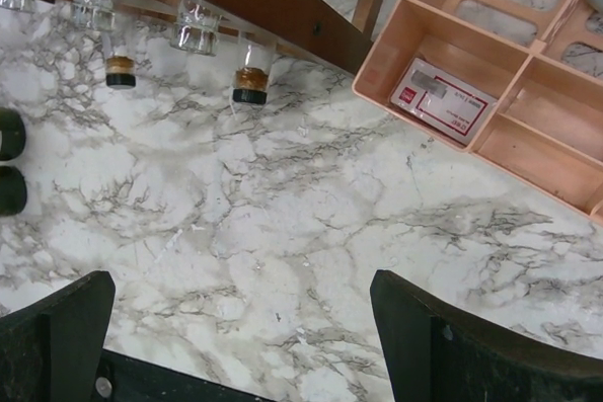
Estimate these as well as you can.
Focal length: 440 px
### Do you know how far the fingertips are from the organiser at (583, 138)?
274 mm

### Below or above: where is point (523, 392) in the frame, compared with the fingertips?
below

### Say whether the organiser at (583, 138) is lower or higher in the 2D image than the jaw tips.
higher

